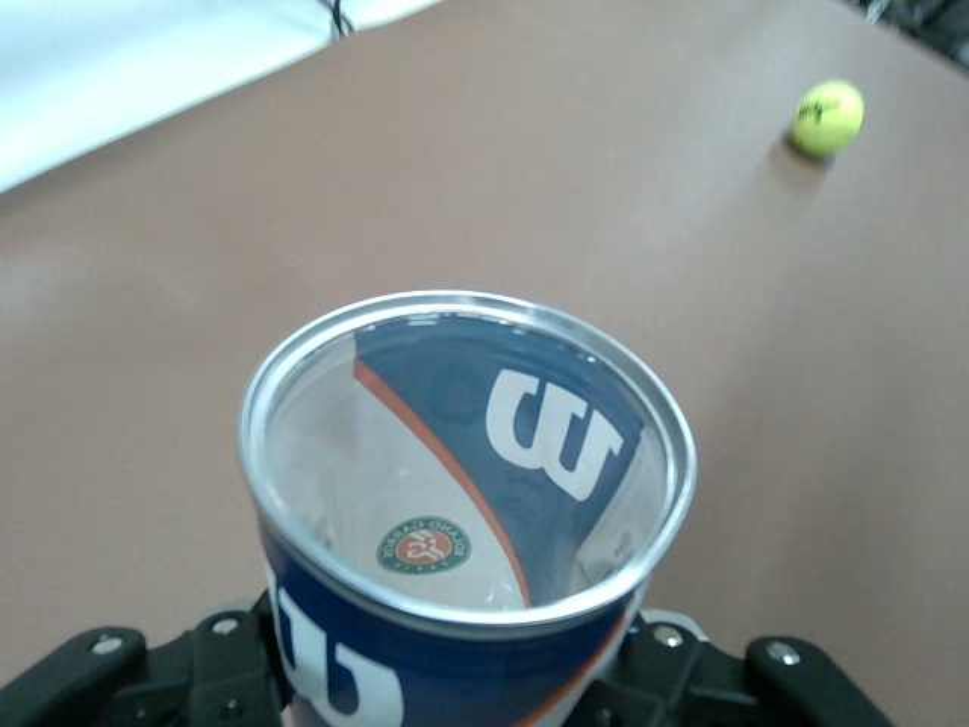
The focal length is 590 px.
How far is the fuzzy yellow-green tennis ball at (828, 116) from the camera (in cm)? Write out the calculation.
Actual size ~ 8.1 cm
Opposite edges: (815, 157), (841, 81)
Apparent size = sqrt((841 - 815)**2 + (157 - 81)**2) = 80 px
Depth = focal length * actual size / apparent size = 590 * 8.1 / 80 = 59.7 cm
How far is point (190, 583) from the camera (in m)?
0.305
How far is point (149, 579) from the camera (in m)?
0.302
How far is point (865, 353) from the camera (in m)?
0.512
